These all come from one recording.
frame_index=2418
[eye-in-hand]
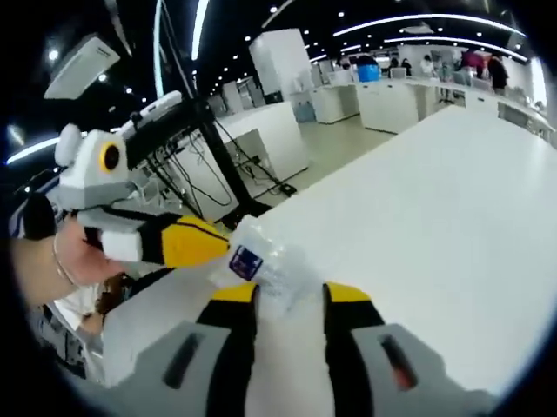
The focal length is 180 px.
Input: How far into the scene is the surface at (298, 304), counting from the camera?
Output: The surface at (298, 304) sits about 12 centimetres away.
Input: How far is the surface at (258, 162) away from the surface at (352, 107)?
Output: About 238 centimetres.
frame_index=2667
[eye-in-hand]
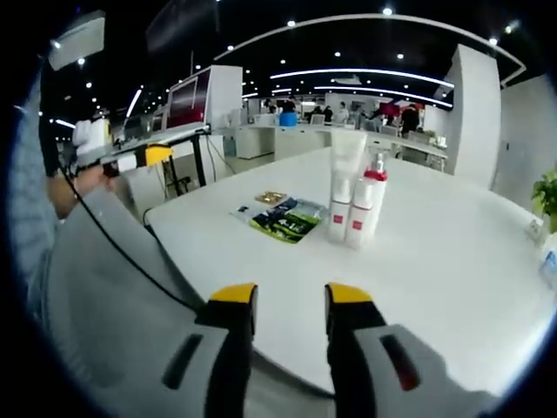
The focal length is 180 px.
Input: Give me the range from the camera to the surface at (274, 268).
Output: It's roughly 26 centimetres from the lens.
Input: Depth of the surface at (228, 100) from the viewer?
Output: Roughly 380 centimetres from the viewpoint.
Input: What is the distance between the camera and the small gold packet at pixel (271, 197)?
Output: I'd say 47 centimetres.
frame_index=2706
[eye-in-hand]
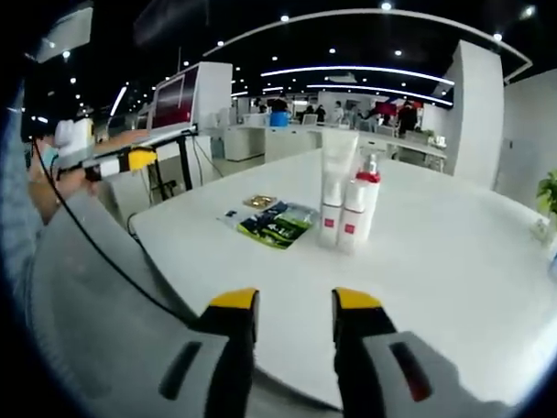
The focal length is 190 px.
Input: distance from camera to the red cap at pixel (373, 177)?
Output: That's 25 centimetres.
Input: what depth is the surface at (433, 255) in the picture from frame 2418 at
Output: 10 centimetres or so.
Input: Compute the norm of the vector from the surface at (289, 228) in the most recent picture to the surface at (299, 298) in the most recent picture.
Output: 16 centimetres or so.
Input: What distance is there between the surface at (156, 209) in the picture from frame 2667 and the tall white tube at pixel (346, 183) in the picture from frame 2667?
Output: About 49 centimetres, straight-line.
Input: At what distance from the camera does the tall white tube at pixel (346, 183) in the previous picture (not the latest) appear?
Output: It's about 25 centimetres away.
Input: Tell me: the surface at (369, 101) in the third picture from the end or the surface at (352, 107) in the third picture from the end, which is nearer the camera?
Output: The surface at (369, 101) in the third picture from the end is nearer.
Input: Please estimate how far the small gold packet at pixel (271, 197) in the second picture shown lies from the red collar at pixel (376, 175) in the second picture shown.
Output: I get 29 centimetres.
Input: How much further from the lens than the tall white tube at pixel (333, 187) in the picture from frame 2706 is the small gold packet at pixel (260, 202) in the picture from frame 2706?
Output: Roughly 22 centimetres.
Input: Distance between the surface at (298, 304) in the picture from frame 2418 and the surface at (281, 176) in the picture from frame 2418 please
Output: My estimate is 178 centimetres.
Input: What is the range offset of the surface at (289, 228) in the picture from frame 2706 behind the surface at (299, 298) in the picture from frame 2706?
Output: Depth difference is 14 centimetres.
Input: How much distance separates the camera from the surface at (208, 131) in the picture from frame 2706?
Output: I'd estimate 396 centimetres.
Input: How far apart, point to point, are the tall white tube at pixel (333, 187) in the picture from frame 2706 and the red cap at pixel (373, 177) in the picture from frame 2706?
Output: Roughly 6 centimetres in a straight line.
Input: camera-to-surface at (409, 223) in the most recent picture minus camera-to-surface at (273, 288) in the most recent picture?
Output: By about 12 centimetres.
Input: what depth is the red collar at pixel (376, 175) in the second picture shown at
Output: Depth: 25 centimetres.
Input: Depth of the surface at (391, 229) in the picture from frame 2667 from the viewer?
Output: Around 34 centimetres.
